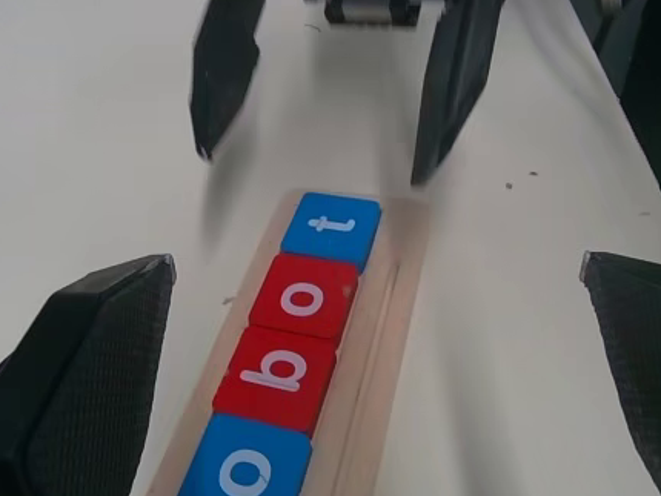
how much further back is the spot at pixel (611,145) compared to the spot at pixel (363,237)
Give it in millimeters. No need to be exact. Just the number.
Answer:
43
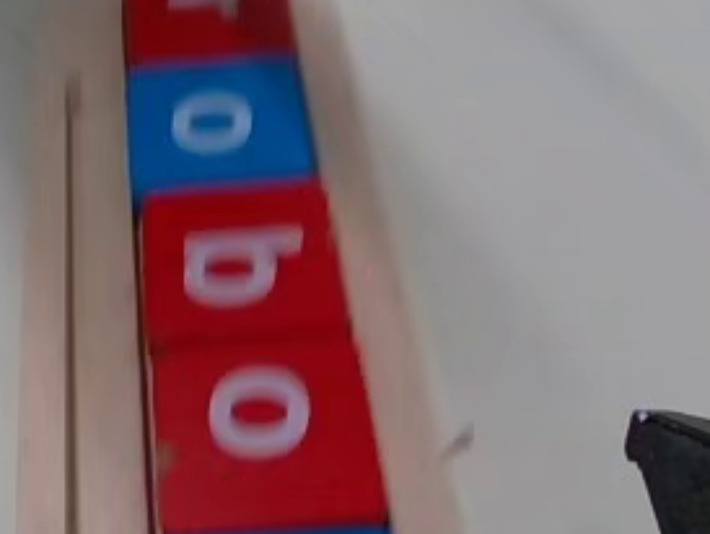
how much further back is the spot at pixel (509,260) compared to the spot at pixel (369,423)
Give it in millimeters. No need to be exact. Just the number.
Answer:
35
